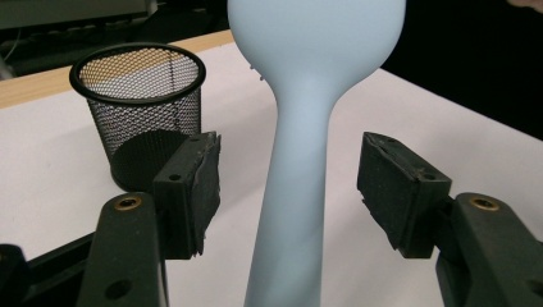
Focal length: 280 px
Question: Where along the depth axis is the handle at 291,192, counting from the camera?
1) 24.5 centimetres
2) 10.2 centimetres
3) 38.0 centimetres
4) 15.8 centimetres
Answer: 2

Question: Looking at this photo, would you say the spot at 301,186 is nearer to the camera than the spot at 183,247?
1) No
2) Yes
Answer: 1

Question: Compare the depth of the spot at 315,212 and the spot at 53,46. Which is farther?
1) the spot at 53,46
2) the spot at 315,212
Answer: 1

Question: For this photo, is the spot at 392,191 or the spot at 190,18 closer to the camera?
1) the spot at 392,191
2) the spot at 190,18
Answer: 1

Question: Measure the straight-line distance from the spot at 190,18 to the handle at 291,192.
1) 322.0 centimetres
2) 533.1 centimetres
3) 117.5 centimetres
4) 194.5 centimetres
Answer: 3

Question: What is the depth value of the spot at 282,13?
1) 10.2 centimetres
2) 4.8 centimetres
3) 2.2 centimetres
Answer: 1

